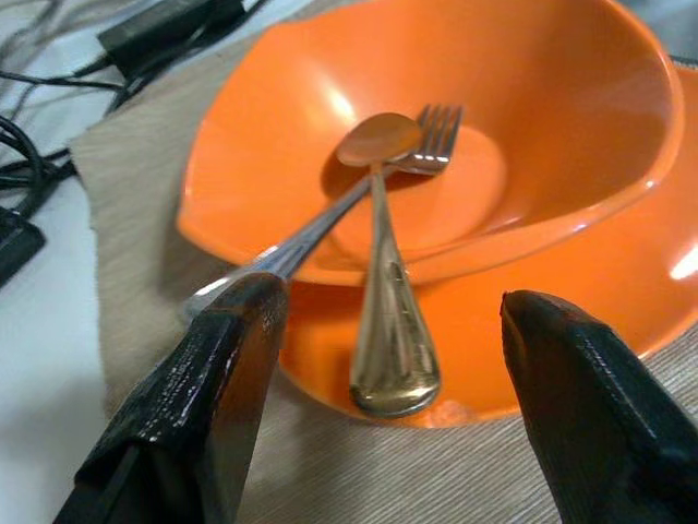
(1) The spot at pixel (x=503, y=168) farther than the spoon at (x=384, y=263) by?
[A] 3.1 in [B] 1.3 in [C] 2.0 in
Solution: A
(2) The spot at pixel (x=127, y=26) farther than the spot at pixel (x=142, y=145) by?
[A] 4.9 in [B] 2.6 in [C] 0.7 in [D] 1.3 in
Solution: B
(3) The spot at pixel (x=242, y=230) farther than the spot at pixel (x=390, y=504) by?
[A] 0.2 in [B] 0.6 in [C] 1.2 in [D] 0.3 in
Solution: C
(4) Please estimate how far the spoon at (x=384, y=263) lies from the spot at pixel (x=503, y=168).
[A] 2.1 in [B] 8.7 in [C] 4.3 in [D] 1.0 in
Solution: C
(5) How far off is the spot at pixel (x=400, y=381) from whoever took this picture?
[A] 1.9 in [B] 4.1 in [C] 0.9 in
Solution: B
